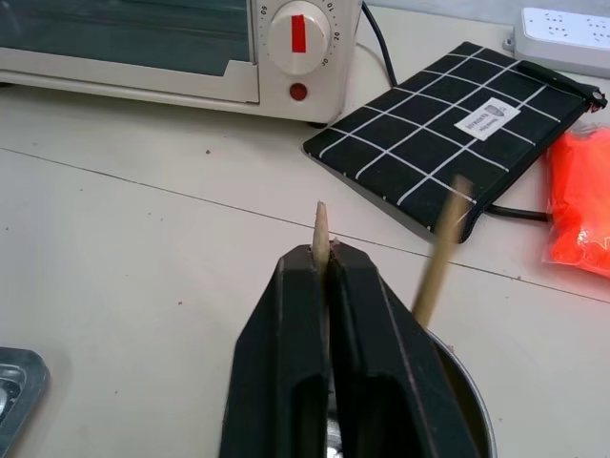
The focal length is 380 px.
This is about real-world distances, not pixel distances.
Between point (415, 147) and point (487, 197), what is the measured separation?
0.063 m

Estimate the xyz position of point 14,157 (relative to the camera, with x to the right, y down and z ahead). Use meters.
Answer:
(-0.221, -0.055, 0.292)

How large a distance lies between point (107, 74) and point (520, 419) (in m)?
0.338

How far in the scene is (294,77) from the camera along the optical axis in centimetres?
26.3

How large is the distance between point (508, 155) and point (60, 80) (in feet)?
1.129

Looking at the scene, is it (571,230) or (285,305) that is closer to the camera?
(285,305)

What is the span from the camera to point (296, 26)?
0.747ft

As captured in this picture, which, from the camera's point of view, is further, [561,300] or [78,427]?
[561,300]

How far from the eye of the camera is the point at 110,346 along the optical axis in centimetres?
18.9

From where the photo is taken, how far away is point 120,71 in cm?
28.0

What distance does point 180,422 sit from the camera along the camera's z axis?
166 mm

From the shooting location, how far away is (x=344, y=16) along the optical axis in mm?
237

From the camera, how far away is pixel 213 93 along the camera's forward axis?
28.2 centimetres

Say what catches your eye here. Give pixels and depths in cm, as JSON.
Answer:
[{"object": "thin pale wooden skewer", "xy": [321, 230], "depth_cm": 9.2}]

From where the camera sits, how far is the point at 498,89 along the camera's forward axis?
1.085ft

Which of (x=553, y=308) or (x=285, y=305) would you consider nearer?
(x=285, y=305)

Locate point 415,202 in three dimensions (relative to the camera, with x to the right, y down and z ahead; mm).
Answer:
(75, -17, 243)

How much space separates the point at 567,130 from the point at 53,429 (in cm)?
38.6
